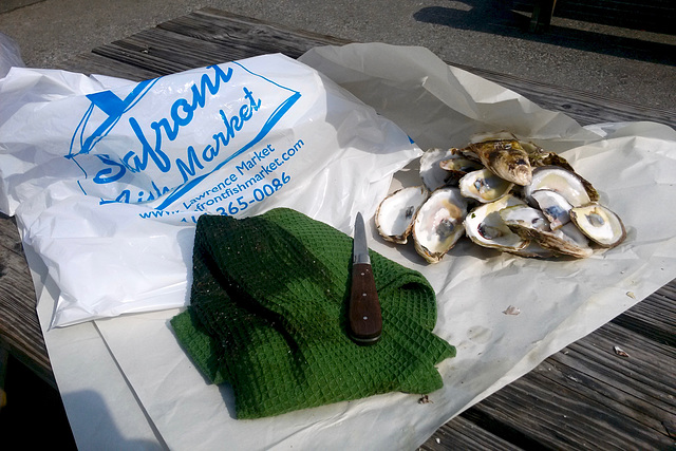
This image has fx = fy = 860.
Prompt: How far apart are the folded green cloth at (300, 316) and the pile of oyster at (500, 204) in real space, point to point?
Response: 362 mm

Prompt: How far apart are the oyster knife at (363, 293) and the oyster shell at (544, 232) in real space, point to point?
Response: 254 mm

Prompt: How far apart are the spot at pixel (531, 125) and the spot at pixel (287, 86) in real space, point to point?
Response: 347 mm

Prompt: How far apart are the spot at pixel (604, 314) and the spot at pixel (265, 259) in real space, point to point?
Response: 405 mm

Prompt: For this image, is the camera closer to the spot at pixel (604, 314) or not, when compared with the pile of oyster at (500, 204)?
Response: yes

